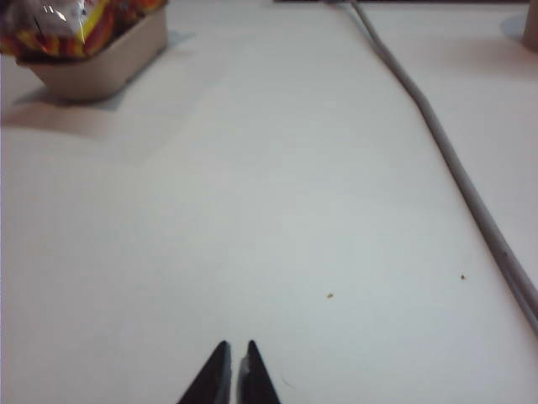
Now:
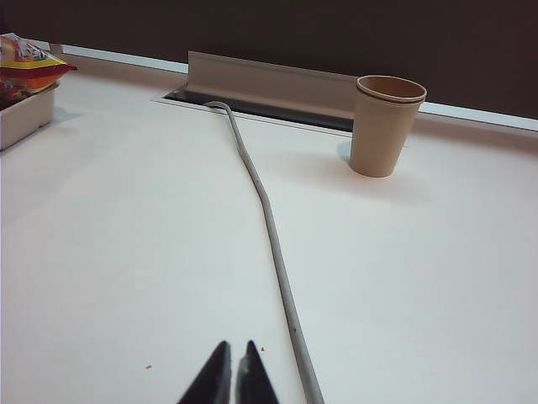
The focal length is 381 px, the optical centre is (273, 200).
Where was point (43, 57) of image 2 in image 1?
out of view
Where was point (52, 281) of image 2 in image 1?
[205, 206]
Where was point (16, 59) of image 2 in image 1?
out of view
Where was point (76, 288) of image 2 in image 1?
[230, 212]
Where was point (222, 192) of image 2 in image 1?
[364, 96]
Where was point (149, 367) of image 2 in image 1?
[330, 296]
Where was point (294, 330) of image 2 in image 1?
[504, 254]
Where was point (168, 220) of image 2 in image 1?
[309, 134]
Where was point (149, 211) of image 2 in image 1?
[286, 127]
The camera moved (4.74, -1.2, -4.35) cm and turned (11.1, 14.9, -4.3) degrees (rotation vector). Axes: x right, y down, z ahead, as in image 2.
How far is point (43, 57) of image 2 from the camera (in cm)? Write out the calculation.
Same point in image 1: out of view, so can't triangulate
Depth by eye ≈ 44.7 cm
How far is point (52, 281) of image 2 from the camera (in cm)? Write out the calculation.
Same point in image 1: (205, 206)
Lens distortion: small
Without the rotation = (205, 206) rotated by (-11.1, -14.9, 4.3) degrees = (89, 275)
Shift in x = 89 - 52 = 37 px
Pixels from centre = 89 - 273 = -184 px
Depth = (focal length · move right - pixels from centre · move ahead) / shift = (381 · 4.74 - (-184) · (-4.35)) / 37 = (1805.94 - 800.4) / 37 = 1005.54 / 37 = 27.2 cm
